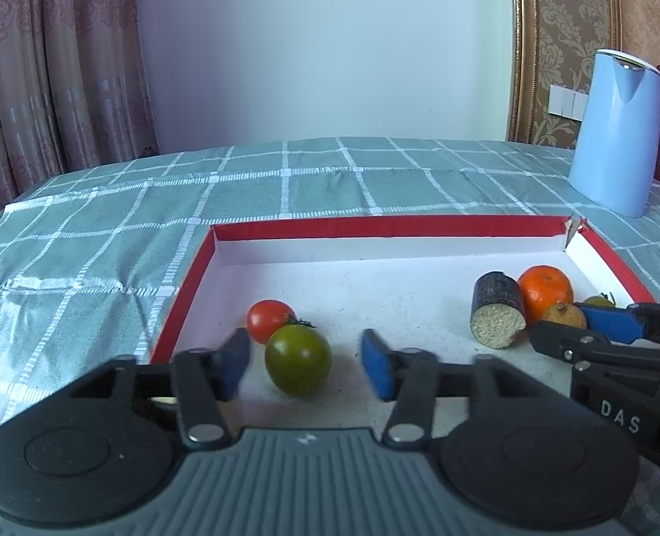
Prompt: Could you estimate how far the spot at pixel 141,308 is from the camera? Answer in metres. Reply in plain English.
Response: I'd say 0.215 meters.

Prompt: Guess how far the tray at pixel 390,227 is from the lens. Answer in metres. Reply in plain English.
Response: The depth is 0.251 meters.

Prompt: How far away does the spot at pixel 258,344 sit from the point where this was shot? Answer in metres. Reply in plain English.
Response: Its depth is about 0.191 meters.

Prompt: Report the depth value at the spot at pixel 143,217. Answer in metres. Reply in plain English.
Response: Depth: 0.324 meters.

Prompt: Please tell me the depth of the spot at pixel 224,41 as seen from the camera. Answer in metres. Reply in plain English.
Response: Roughly 0.888 meters.

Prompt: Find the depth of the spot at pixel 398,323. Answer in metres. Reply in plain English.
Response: About 0.206 meters.

